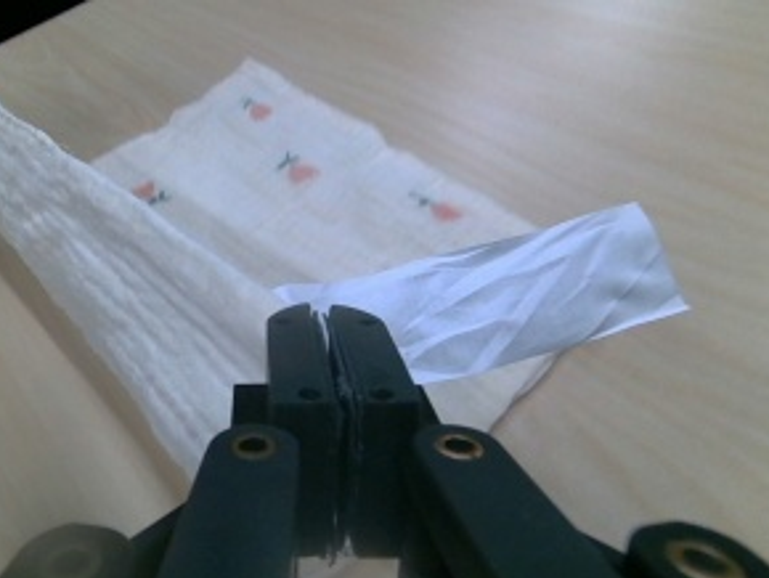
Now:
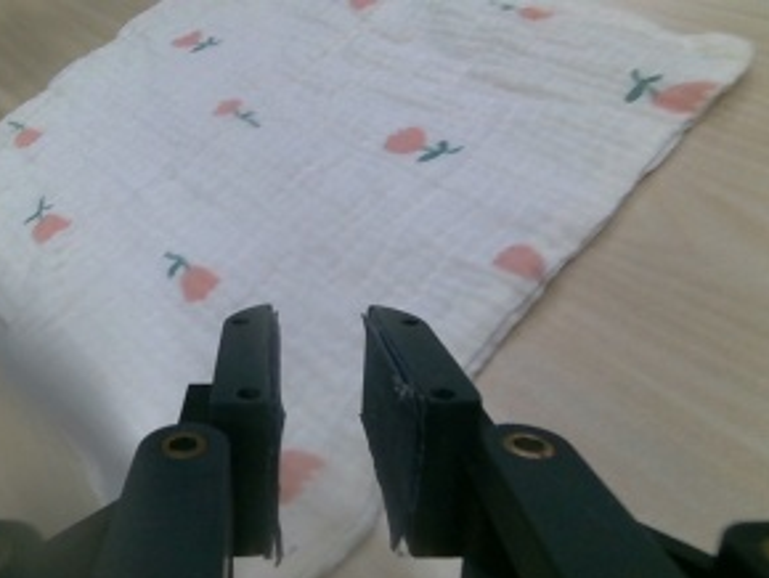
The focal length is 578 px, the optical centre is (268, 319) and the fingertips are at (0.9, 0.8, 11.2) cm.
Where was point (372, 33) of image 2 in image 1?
[304, 209]
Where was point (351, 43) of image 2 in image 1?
[284, 218]
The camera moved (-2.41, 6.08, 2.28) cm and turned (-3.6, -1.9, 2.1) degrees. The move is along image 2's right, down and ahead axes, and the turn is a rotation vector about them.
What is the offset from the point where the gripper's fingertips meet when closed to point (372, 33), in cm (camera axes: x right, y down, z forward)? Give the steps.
Same point in image 1: (304, 209)
Lens distortion: small
Without the rotation = (304, 209) rotated by (3.6, 1.9, -2.1) degrees = (319, 169)
Shift in y = 169 - 33 = 136 px
Pixels from centre = 169 - 319 = -150 px
Depth = (focal length * move down - pixels from centre * move ahead) / shift = (578 * 6.08 - (-150) * 2.28) / 136 = (3514.24 - (-342)) / 136 = 3856.24 / 136 = 28.4 cm
Right of the camera ~ 5.2 cm
Down from the camera ~ -14.3 cm
Offset = (right, down, depth) - fingertips = (5.2, -14.3, 28.4) - (0.9, 0.8, 11.2) = (4.3, -15.1, 17.2) cm
Between the fingers? no
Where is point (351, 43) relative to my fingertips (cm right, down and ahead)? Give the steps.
Same point in image 1: (284, 218)
Lens distortion: small
Without the rotation = (284, 218) rotated by (3.6, 1.9, -2.1) degrees = (299, 179)
Shift in y = 179 - 43 = 136 px
Pixels from centre = 179 - 319 = -140 px
Depth = (focal length * move down - pixels from centre * move ahead) / shift = (578 * 6.08 - (-140) * 2.28) / 136 = (3514.24 - (-319.2)) / 136 = 3833.44 / 136 = 28.2 cm
Right of the camera = (x - centre x) * depth / focal length = (351 - 268) * 28.2 / 578 = 4.0 cm
Down from the camera = (y - centre y) * depth / focal length = (43 - 319) * 28.2 / 578 = -13.5 cm
Offset = (right, down, depth) - fingertips = (4.0, -13.5, 28.2) - (0.9, 0.8, 11.2) = (3.1, -14.3, 17.0) cm
Between the fingers? no
